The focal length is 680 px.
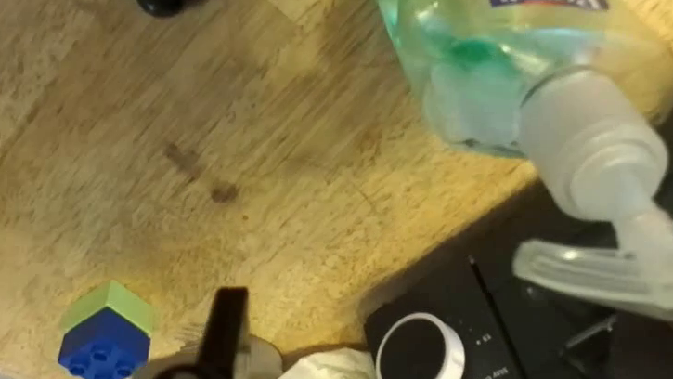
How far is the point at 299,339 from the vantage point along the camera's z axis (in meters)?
0.414

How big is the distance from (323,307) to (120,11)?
0.202 m

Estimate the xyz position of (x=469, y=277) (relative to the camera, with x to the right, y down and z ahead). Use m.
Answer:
(0.066, 0.044, 0.340)

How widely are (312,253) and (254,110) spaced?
3.73 inches

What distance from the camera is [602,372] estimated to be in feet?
0.931

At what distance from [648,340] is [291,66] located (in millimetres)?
195

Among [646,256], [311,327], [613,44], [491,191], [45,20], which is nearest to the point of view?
[646,256]

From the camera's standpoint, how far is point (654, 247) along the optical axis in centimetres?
14.9

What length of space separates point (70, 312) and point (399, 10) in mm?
253

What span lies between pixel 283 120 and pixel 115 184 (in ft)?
0.292

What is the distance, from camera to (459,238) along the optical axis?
37.1cm

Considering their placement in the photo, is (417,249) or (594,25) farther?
(417,249)

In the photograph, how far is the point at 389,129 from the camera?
32.4cm

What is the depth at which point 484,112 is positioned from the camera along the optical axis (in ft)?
0.630

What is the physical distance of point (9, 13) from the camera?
0.271 m

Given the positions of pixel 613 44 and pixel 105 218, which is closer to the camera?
pixel 613 44

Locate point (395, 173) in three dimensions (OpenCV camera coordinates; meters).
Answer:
(0.029, -0.008, 0.341)

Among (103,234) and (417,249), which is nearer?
(103,234)

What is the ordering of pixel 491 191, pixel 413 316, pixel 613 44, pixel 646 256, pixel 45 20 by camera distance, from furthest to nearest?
1. pixel 491 191
2. pixel 413 316
3. pixel 45 20
4. pixel 613 44
5. pixel 646 256

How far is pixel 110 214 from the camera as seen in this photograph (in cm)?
33.9

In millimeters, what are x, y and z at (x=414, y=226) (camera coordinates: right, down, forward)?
(41, 20, 364)

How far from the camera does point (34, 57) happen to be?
0.283 meters
